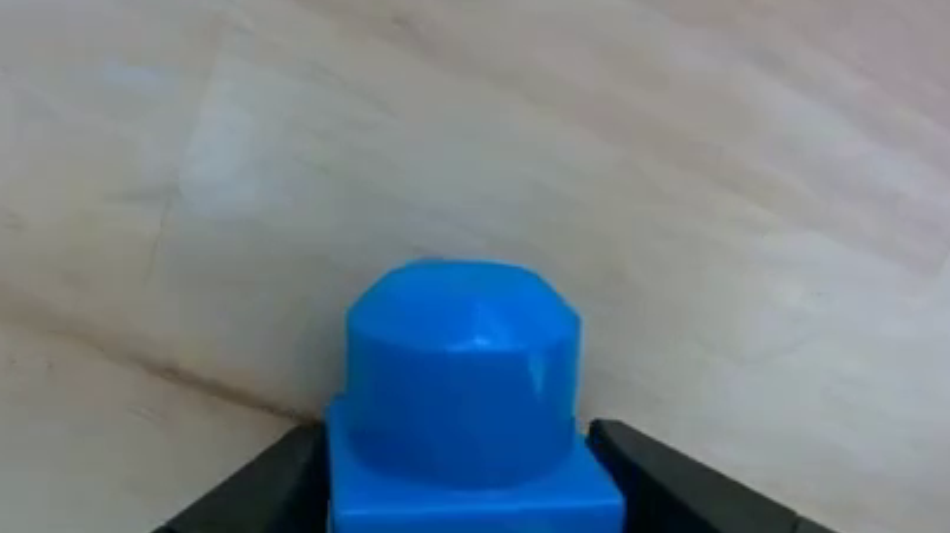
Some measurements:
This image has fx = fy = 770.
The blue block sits 2.8 centimeters from the gripper's fingertips.
